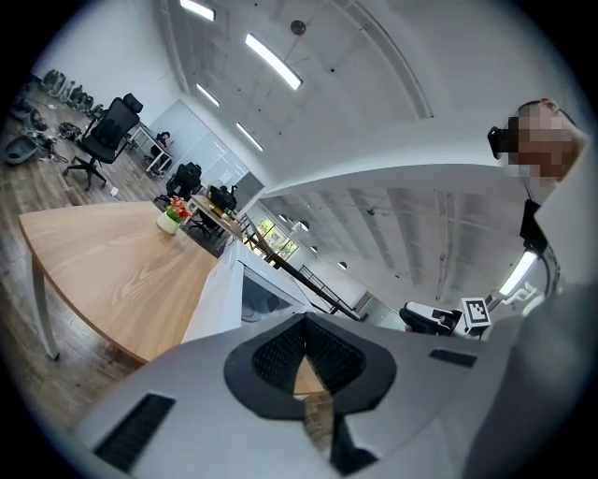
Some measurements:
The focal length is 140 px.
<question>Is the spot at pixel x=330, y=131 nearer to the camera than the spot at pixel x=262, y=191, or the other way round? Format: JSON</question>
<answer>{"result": "spot at pixel x=330, y=131"}</answer>
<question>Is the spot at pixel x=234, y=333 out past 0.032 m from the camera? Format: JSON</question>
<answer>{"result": true}</answer>
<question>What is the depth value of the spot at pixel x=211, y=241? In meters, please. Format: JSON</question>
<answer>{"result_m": 3.00}</answer>
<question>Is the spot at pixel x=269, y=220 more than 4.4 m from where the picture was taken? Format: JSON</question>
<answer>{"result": true}</answer>
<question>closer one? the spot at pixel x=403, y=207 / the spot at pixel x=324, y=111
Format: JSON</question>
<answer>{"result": "spot at pixel x=324, y=111"}</answer>
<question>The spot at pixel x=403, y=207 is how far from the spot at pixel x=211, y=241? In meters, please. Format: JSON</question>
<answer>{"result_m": 4.43}</answer>
